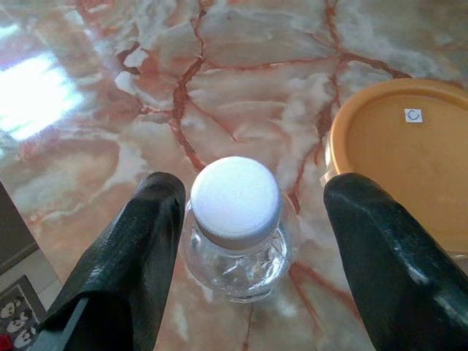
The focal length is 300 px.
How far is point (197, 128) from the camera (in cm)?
27.6
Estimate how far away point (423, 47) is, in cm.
31.8
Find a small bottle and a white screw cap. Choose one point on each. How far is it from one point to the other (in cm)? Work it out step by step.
Small bottle: at (239, 246), depth: about 9.1 cm
White screw cap: at (235, 195), depth: about 9.4 cm
Offset across the image: about 1.6 cm
Depth offset = 9.4 - 9.1 = 0.3 cm
Straight-line distance = sqrt(offset across the image^2 + depth offset^2) = sqrt(1.6^2 + 0.3^2) = 1.6 cm
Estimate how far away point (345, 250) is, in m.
0.090
